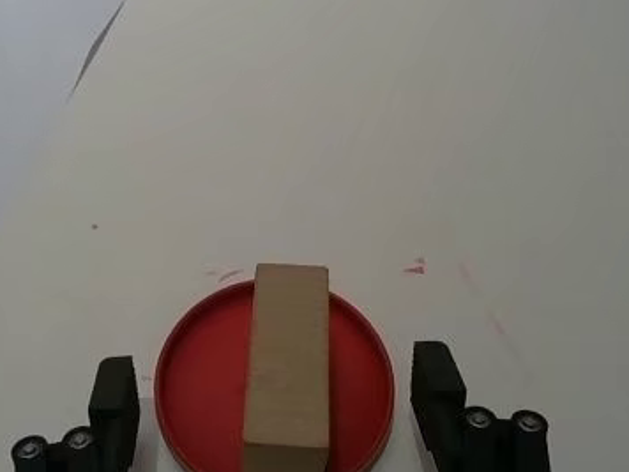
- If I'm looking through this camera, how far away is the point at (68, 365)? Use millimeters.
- 198 mm
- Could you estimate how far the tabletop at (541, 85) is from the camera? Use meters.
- 0.289 m
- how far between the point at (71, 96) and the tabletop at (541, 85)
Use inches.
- 7.5 in
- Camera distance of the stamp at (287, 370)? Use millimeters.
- 169 mm
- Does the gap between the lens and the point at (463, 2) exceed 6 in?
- Yes
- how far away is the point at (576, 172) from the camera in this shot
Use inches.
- 10.3 in
